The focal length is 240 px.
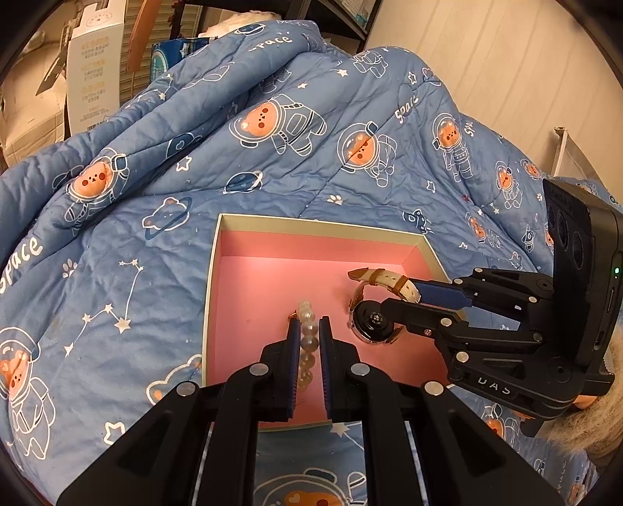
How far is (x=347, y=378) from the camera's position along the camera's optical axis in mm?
73

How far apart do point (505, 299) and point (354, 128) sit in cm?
27.4

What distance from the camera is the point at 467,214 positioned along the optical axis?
39.5 cm

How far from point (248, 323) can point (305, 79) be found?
0.295 meters

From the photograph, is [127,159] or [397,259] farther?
[397,259]

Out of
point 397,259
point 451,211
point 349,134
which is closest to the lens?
point 397,259

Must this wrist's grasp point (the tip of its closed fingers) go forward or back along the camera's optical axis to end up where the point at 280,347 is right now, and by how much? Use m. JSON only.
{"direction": "back", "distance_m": 0.040}

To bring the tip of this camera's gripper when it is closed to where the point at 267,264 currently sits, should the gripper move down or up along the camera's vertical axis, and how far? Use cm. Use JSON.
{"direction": "up", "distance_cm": 3.3}

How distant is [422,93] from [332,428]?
461mm

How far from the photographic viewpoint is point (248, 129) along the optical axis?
236 millimetres

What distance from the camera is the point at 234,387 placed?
0.205ft

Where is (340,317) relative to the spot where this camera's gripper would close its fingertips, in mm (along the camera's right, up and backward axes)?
(25, -12, -68)

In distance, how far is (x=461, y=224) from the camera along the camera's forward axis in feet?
1.230

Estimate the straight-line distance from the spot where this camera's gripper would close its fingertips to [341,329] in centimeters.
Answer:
6.9

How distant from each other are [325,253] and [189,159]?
18.9 centimetres

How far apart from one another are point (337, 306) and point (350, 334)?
29 mm

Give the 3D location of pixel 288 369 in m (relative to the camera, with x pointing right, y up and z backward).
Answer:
(-0.008, -0.037, -0.077)

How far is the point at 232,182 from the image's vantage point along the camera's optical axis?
0.883ft

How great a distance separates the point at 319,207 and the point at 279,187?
5.8cm

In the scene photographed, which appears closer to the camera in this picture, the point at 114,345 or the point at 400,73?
the point at 114,345

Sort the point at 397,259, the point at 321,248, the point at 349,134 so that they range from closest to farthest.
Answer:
the point at 321,248 < the point at 397,259 < the point at 349,134

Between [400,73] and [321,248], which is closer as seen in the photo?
[321,248]

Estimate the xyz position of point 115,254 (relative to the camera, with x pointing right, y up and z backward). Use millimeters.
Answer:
(-175, 7, -161)

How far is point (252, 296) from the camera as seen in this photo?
190mm

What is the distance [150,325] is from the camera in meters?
0.140

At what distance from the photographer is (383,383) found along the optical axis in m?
0.067

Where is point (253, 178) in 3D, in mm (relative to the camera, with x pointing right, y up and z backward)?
(-71, 104, -279)
